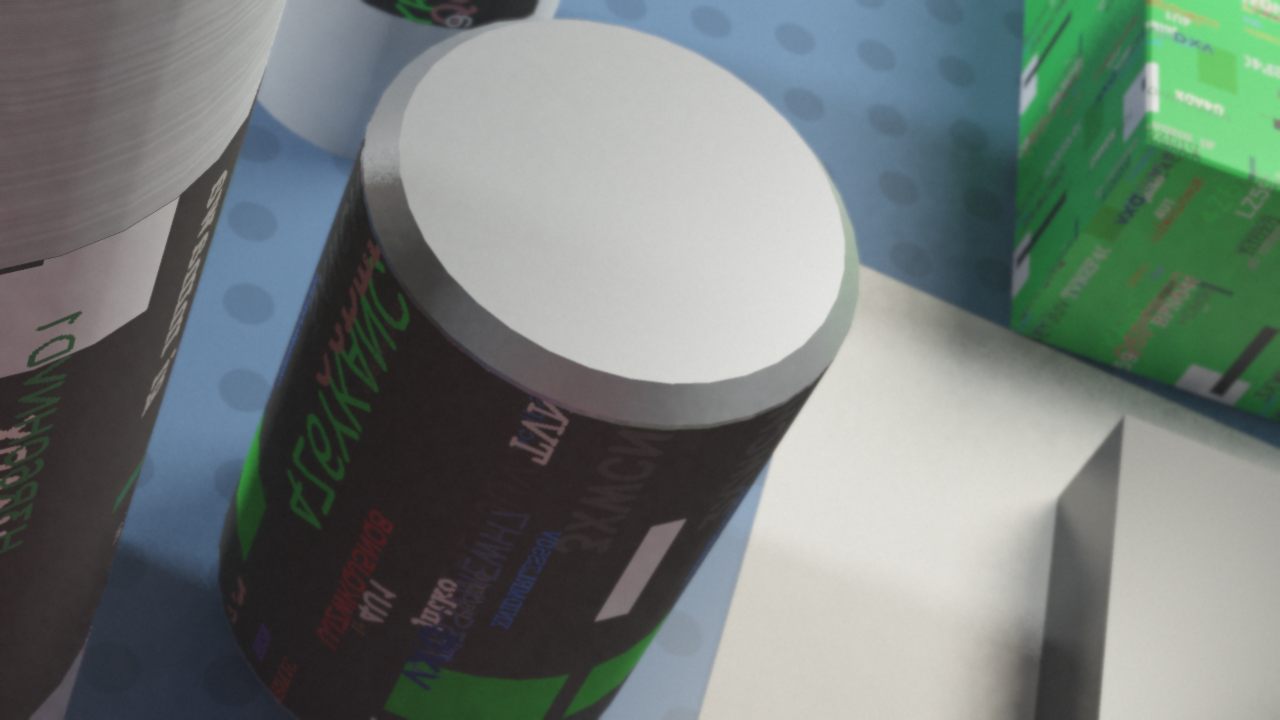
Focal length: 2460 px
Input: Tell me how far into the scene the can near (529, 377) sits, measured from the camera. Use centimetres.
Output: around 32.4 cm
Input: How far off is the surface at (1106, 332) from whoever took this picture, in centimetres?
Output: around 51.0 cm
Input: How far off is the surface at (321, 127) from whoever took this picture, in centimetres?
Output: around 47.8 cm
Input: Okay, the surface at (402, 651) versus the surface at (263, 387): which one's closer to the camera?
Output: the surface at (402, 651)
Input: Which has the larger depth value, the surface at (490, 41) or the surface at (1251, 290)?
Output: the surface at (1251, 290)
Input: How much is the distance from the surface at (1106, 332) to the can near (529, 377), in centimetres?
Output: around 21.7 cm
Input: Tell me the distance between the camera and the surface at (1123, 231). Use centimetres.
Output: around 48.8 cm
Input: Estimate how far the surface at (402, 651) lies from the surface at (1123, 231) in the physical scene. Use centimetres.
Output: around 18.7 cm
